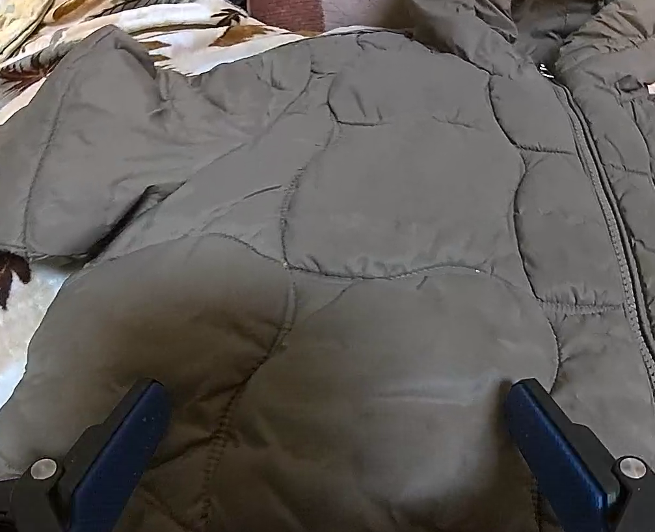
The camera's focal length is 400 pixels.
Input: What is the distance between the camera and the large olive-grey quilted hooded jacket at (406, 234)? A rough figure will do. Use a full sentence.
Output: The large olive-grey quilted hooded jacket at (406, 234) sits 155 mm from the camera.
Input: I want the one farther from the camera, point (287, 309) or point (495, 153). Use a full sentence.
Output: Of point (287, 309) and point (495, 153), the camera is farther from point (495, 153).
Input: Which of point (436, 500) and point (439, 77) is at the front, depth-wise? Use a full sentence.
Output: The nearer to the camera, of point (436, 500) and point (439, 77), is point (436, 500).
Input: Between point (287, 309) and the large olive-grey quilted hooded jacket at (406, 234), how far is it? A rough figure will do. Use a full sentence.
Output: Measured in 3D, the distance from the large olive-grey quilted hooded jacket at (406, 234) to point (287, 309) is 56 mm.
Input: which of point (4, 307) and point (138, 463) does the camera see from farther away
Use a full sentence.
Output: As for point (4, 307) and point (138, 463), the farther away is point (4, 307).
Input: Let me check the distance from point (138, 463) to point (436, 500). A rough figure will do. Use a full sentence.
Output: The real-world distance between point (138, 463) and point (436, 500) is approximately 80 mm.
